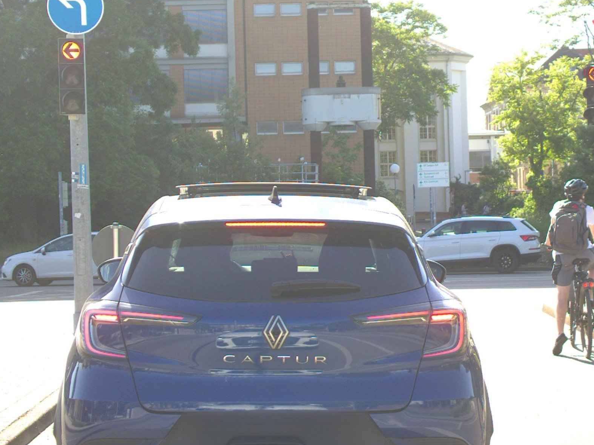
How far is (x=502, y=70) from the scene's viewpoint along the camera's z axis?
7829cm

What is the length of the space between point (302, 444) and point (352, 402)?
251 mm

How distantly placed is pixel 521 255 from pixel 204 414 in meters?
32.4

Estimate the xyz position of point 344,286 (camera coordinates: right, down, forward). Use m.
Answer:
(0.18, 0.24, 4.90)

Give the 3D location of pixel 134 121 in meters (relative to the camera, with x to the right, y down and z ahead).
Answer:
(-6.75, -4.16, 53.61)

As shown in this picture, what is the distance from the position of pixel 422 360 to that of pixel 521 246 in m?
32.4

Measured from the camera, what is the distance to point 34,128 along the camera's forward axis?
5141cm

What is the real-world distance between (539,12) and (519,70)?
1067 centimetres

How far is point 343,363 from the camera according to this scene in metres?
4.91

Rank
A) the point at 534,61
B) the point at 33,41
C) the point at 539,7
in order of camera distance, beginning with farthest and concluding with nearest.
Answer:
1. the point at 534,61
2. the point at 539,7
3. the point at 33,41

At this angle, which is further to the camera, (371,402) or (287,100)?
(287,100)

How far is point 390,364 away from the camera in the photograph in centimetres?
490

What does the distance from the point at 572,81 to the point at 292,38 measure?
1733cm

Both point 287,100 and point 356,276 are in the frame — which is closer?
point 356,276

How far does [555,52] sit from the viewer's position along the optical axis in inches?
2710

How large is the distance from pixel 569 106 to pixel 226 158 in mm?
39241

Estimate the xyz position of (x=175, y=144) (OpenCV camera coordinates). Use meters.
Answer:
(-5.69, -3.66, 60.66)

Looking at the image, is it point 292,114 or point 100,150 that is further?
point 292,114

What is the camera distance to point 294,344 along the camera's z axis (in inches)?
189

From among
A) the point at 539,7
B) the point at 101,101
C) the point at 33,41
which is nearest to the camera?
the point at 33,41

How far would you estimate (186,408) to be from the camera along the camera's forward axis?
4850mm

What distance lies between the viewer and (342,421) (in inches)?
191

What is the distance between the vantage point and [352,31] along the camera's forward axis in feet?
261
